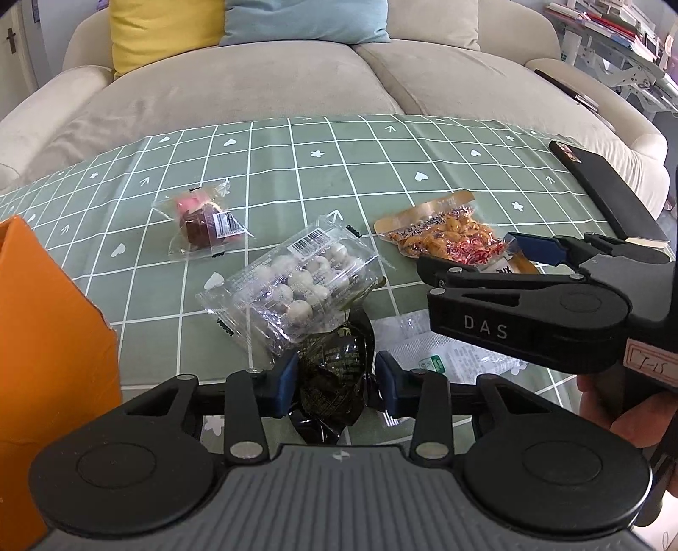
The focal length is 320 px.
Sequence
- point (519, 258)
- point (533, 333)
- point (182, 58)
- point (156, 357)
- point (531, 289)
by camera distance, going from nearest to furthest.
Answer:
point (533, 333)
point (531, 289)
point (156, 357)
point (519, 258)
point (182, 58)

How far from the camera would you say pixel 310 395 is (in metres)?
0.13

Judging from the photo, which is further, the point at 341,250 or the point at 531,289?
the point at 341,250

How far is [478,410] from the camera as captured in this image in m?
0.08

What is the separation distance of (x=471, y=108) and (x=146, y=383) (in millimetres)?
556

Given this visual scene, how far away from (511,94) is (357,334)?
2.104 feet

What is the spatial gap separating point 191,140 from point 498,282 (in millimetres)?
361

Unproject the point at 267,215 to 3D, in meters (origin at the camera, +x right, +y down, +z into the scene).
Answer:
(-0.060, -0.055, 0.247)

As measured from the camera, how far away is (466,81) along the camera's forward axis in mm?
498

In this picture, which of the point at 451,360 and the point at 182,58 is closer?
the point at 451,360

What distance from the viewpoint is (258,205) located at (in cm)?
25.3

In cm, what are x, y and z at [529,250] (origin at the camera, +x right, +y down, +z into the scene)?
(13.5, -2.3, 19.7)

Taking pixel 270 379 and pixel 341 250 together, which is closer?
pixel 270 379

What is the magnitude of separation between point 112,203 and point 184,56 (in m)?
0.61

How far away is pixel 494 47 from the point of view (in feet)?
2.61

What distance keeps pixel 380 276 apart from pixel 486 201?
0.494 ft

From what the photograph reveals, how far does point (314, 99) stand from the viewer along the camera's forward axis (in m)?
0.41

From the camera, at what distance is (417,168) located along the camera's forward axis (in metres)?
0.30

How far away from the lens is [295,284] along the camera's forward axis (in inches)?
7.48

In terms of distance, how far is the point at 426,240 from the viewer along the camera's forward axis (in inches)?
8.38

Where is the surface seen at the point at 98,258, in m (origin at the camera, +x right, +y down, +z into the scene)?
(-0.210, -0.021, 0.214)

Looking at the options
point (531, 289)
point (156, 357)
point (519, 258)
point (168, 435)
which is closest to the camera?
point (168, 435)

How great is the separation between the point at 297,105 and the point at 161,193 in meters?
0.24
